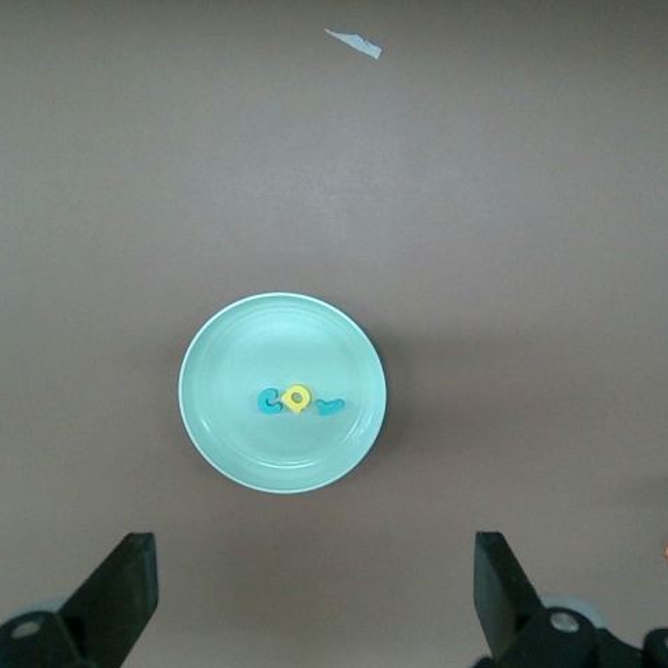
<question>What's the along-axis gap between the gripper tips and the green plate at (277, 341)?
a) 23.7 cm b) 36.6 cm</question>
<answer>b</answer>
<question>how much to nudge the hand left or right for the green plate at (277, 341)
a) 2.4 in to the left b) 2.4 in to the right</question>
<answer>a</answer>
